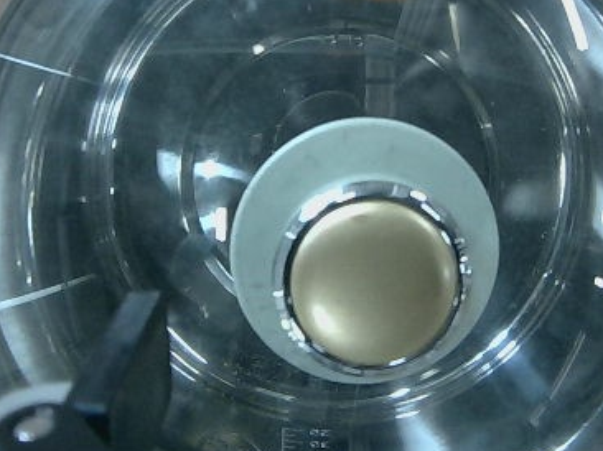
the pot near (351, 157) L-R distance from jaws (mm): left 10
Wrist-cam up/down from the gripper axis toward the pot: up
